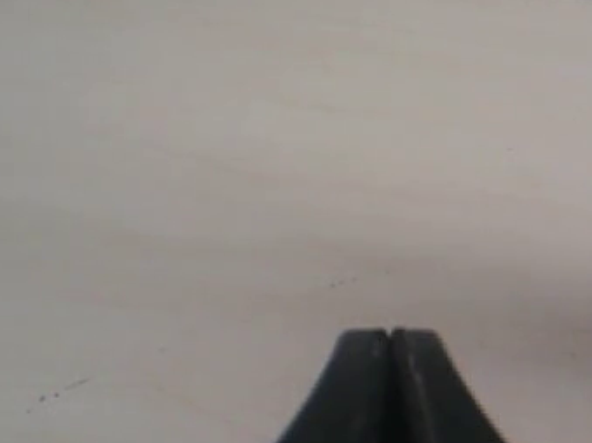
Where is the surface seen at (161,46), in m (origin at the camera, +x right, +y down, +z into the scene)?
(-0.083, -0.110, 0.543)

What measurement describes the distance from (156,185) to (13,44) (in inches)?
6.45

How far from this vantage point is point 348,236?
41.3 cm

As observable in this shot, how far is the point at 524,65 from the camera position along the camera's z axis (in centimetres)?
55.5

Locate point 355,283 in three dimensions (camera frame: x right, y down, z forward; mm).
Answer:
(27, 28, 388)

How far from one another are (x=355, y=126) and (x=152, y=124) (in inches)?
4.38

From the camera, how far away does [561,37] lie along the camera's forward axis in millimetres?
590

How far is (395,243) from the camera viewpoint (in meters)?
0.41

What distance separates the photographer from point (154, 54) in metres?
0.53

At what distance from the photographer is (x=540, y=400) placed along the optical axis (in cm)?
34.2

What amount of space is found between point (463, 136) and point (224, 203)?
5.84 inches

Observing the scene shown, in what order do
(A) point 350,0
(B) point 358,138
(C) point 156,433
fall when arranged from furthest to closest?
(A) point 350,0, (B) point 358,138, (C) point 156,433

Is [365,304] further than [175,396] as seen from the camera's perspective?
Yes

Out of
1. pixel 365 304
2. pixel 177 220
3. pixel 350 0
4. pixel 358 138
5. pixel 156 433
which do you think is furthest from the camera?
pixel 350 0

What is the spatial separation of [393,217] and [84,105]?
0.608 ft

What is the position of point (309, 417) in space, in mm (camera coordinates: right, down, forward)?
(2, 21, 92)

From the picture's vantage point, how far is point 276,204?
16.88 inches

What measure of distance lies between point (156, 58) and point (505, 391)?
301 mm

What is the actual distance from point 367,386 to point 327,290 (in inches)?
11.24

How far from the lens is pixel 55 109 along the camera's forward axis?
481 mm

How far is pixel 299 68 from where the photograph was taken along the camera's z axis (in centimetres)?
53.1

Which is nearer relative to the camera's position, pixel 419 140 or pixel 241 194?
pixel 241 194

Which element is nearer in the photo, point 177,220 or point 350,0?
point 177,220
